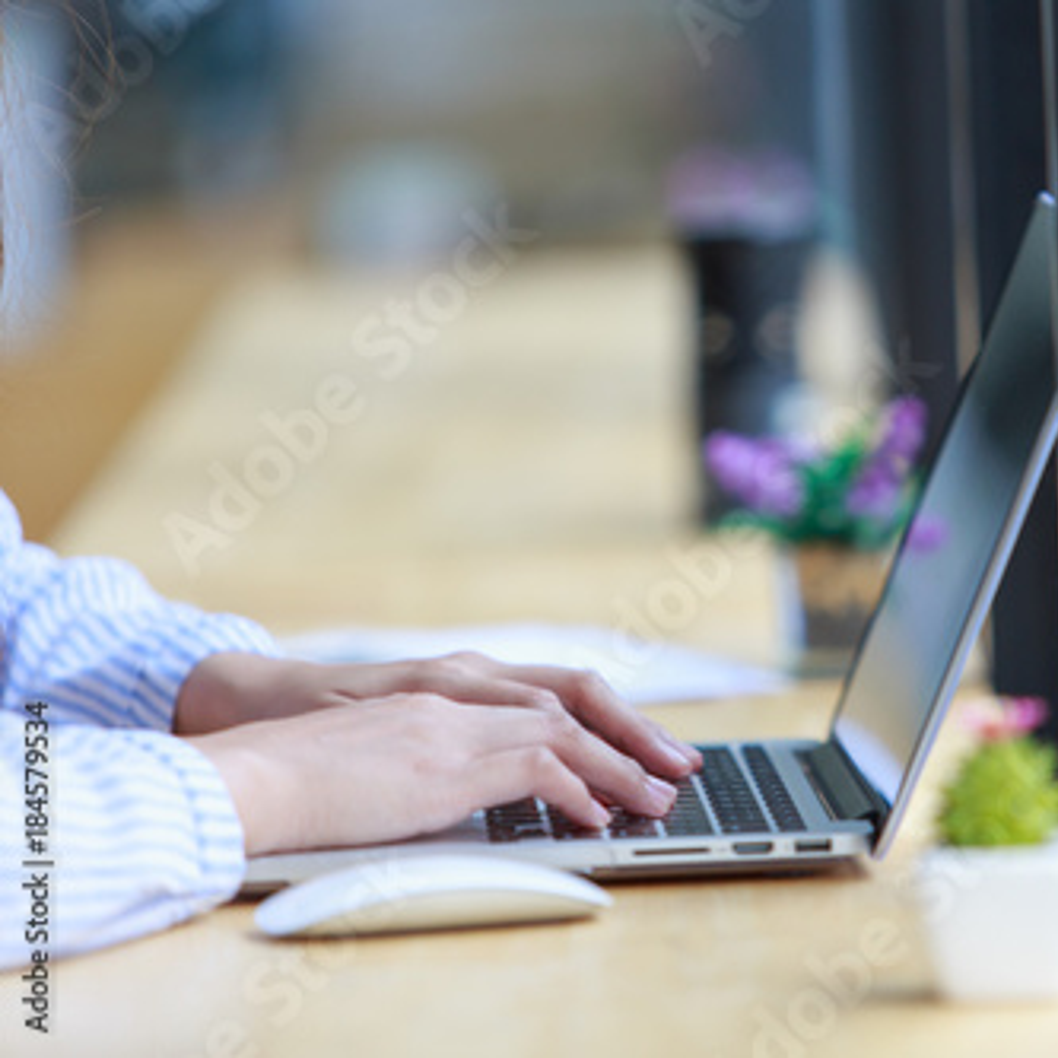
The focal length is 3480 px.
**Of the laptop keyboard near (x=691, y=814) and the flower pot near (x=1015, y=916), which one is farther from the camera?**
laptop keyboard

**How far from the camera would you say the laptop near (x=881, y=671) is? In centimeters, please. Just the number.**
127.2

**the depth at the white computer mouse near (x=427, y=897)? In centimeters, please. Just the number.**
106.5

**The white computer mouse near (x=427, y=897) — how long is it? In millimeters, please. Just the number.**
109

